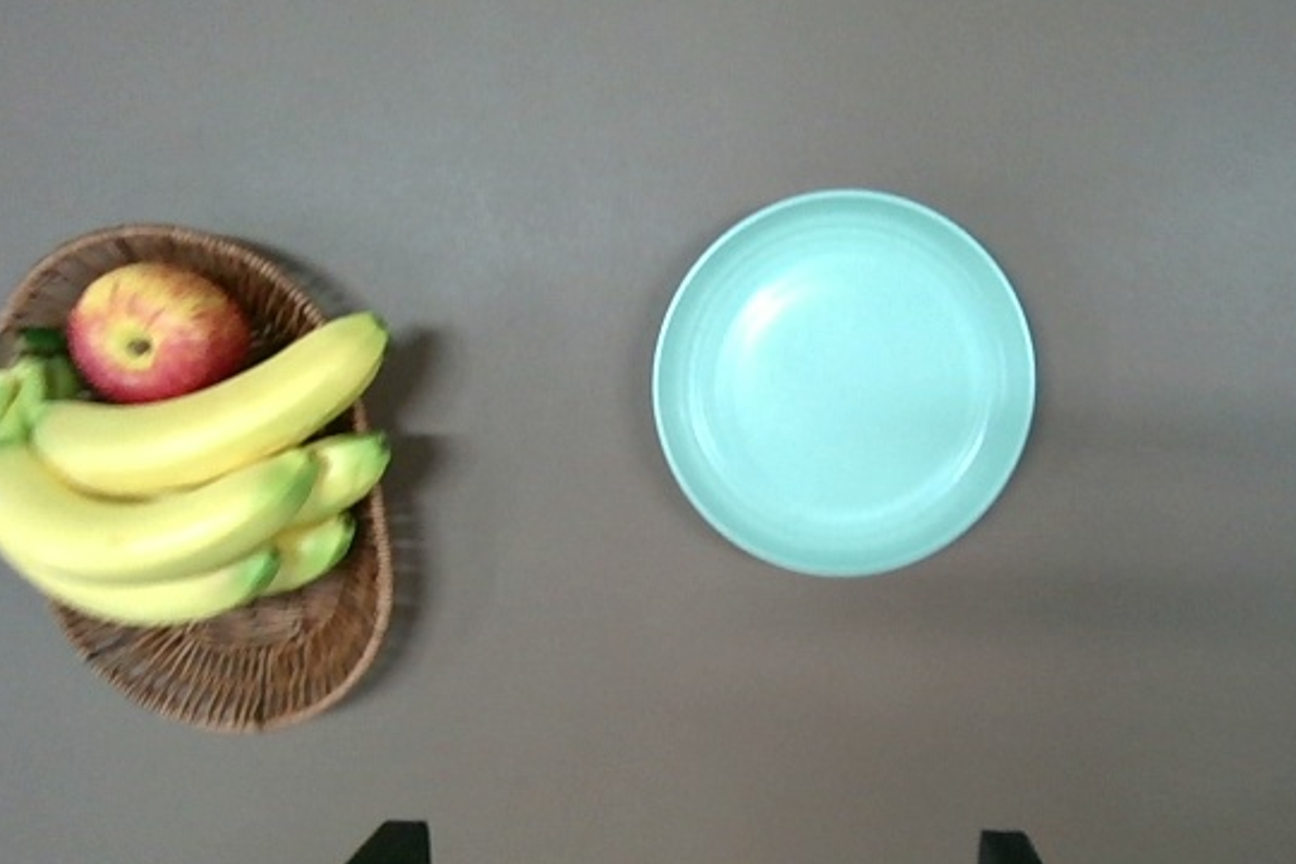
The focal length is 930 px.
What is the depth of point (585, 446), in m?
0.522
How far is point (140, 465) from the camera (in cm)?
43.9
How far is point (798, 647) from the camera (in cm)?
54.5
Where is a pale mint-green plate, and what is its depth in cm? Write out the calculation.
Position in the image: (844, 379)
Opposite edges: (844, 190), (844, 577)
Size in pixels = 577 - 190 = 387 px
Actual size ≈ 20.2 cm
Distance = focal length × actual size / size in pixels = 930 × 20.2 / 387 = 48.5 cm
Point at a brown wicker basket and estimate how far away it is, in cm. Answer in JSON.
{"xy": [216, 640], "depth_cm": 54.9}
